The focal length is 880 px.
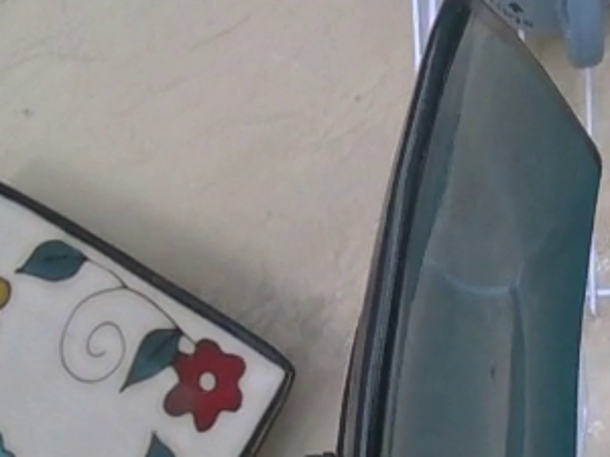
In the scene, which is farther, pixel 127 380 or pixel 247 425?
pixel 127 380

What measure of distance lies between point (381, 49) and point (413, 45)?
0.017 metres

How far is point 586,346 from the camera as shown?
38.5 cm

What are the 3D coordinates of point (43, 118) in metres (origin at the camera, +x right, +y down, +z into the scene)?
(-0.139, -0.057, 0.503)

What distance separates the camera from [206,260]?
45.4 centimetres

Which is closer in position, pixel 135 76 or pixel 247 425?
pixel 247 425

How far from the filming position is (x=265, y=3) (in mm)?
482

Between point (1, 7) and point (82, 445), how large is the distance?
10.28 inches

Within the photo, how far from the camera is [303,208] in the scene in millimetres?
447

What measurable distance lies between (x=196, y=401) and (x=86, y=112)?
0.603 feet

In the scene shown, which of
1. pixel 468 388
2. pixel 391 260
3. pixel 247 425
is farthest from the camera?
pixel 247 425

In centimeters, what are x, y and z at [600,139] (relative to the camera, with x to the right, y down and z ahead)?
(14.0, -4.2, 40.9)

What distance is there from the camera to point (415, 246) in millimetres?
124

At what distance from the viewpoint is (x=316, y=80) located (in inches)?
18.21

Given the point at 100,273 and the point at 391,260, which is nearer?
the point at 391,260

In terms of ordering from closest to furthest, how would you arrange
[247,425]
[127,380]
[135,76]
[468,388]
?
1. [468,388]
2. [247,425]
3. [127,380]
4. [135,76]

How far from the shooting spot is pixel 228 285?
447mm

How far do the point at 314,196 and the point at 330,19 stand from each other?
9.5cm

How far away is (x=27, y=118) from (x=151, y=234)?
102 millimetres

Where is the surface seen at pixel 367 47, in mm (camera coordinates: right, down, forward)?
(33, -91, 460)

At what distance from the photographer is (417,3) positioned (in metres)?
0.457

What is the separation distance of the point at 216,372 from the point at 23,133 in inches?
7.68

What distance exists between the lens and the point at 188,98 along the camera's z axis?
1.579 feet
